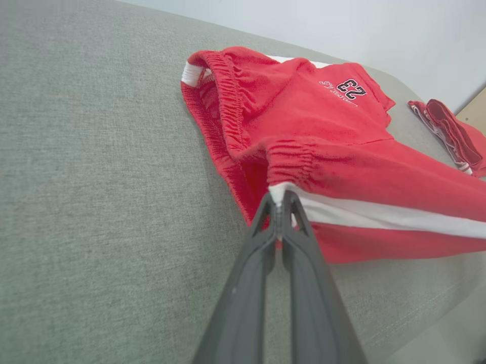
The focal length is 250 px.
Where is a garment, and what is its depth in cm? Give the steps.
Pixel: (472, 152)
Endpoints: (445, 146), (470, 126)
Size in pixels = √((470 - 445)² + (146 - 126)²) = 32 px
True size ≈ 5.2 cm
Depth = focal length × true size / size in pixels = 250 × 5.2 / 32 = 40.6 cm
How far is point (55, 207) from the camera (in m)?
0.134
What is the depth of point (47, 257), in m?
0.122
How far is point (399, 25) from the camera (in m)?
0.728
